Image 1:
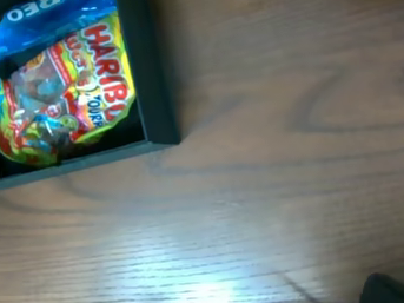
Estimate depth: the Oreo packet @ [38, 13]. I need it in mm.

342 millimeters.

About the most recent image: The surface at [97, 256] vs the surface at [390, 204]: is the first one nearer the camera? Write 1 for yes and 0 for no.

0

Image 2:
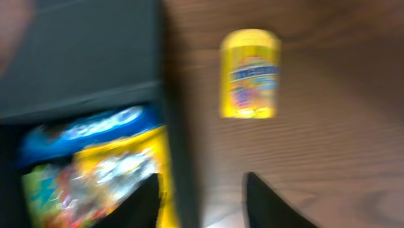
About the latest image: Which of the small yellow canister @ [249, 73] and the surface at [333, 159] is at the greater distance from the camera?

The surface at [333, 159].

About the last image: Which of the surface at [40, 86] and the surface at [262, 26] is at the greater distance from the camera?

The surface at [262, 26].

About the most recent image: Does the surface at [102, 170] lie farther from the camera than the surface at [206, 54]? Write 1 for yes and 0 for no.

0

